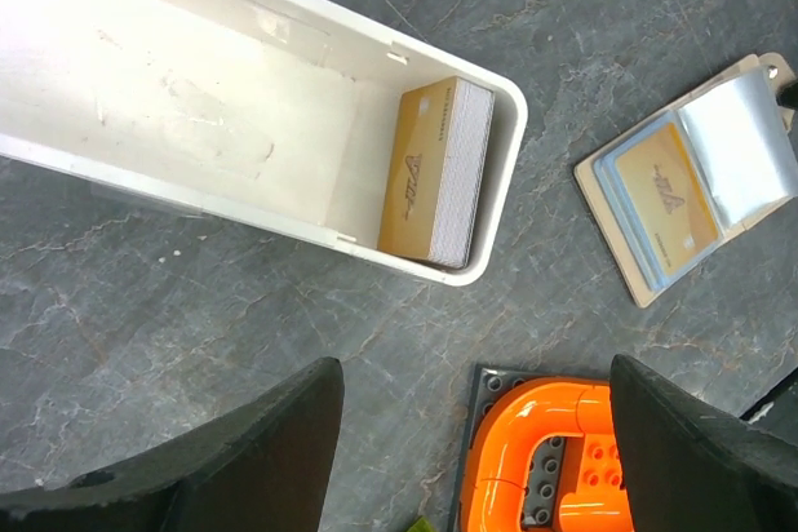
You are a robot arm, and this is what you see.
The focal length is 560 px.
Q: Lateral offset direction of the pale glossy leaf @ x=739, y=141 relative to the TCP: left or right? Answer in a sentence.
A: It's right for the pale glossy leaf @ x=739, y=141.
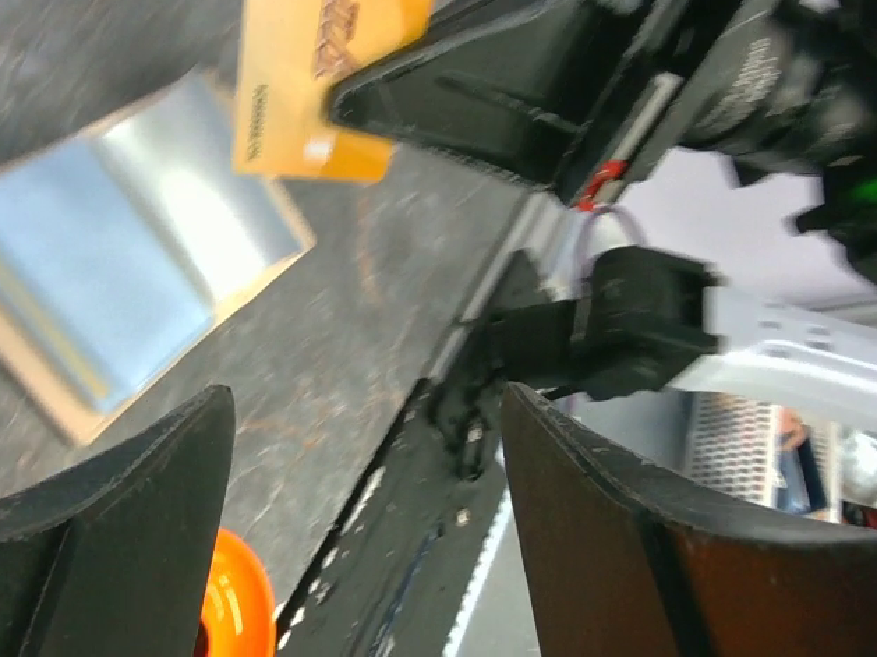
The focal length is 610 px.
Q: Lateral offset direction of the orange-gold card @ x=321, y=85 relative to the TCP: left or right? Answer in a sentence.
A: It's left for the orange-gold card @ x=321, y=85.
